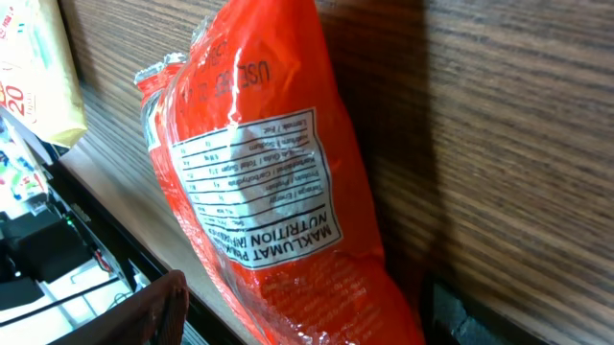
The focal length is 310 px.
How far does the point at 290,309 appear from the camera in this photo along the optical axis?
70 millimetres

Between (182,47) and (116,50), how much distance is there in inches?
2.55

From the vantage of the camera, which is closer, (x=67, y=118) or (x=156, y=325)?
(x=156, y=325)

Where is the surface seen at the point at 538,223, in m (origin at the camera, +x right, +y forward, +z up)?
(0.051, 0.067, -0.011)

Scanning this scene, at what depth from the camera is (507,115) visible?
6.1 cm

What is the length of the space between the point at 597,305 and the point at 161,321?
10.1 centimetres

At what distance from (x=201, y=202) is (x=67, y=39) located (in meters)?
0.20

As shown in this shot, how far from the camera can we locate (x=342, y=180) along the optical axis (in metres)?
0.07

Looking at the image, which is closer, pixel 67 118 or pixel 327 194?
pixel 327 194

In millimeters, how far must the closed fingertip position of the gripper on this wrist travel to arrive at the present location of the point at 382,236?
29

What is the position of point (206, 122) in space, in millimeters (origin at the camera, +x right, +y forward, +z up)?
(-20, 65, 10)

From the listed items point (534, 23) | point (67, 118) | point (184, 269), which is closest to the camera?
point (534, 23)

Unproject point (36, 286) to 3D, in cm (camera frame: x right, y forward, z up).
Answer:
(-27.7, 32.0, -11.9)

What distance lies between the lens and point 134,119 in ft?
0.61

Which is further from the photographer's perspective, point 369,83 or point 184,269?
point 184,269

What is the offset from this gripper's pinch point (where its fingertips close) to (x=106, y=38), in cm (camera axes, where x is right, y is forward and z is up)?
(-10.5, 6.8, 10.5)

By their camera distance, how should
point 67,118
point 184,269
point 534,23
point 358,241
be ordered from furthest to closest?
point 184,269 > point 67,118 > point 358,241 > point 534,23

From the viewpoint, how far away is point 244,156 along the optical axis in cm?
6.2

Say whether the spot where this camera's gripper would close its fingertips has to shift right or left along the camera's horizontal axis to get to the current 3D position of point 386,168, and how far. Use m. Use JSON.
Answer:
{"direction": "right", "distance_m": 0.023}

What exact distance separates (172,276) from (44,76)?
0.18m

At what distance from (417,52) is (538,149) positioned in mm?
31

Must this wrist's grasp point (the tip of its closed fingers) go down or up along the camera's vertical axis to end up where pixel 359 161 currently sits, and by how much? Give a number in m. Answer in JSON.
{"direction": "up", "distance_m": 0.037}

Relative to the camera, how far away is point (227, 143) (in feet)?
0.20

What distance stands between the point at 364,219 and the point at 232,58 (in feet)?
0.15

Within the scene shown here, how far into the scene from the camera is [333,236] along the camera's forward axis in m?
0.07

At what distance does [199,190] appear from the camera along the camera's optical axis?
0.235ft

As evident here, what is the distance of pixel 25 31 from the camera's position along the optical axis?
174mm
